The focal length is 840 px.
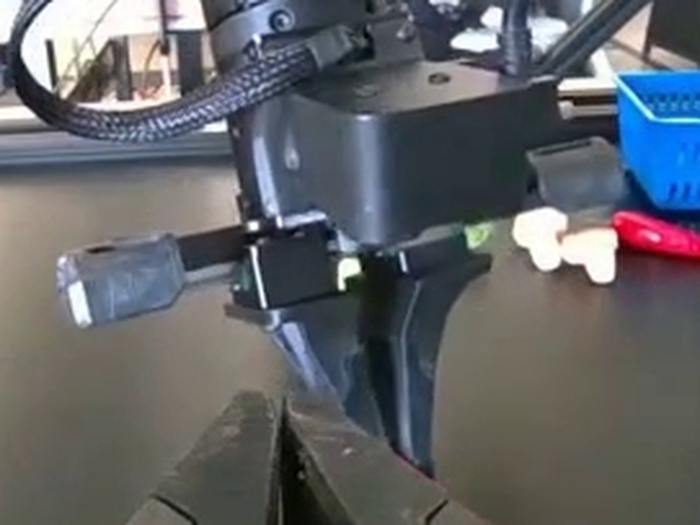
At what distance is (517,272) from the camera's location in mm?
433

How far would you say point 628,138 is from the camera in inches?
21.15

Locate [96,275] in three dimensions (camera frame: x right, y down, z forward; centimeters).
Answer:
(-6.9, 0.3, 22.0)

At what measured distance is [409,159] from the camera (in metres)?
0.20

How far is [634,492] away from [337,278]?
0.403 feet

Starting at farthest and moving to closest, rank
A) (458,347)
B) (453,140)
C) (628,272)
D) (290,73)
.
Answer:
(628,272) → (458,347) → (290,73) → (453,140)

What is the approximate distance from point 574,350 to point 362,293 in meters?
0.14

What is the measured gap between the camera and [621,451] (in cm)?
30.5

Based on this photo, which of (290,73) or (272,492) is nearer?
(272,492)

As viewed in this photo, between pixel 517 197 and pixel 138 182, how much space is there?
1.288ft

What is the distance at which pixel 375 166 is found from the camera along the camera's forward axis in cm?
19.4

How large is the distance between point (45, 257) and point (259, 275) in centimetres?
25.2

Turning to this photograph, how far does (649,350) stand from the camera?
14.49 inches

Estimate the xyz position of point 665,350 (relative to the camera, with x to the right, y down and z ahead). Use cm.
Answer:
(12.7, 3.6, 36.8)

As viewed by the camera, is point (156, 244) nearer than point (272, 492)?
No

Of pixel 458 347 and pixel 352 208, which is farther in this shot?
pixel 458 347

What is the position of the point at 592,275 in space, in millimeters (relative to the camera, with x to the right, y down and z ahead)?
(114, 7, 427)

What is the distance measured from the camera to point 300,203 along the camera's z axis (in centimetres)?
23.3

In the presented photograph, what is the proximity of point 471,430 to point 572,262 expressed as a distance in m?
0.16

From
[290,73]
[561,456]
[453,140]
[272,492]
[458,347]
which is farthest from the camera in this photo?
[458,347]

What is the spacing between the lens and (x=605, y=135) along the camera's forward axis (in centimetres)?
62.5

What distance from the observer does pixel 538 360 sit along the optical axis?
0.36m

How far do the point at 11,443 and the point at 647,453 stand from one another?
226 mm
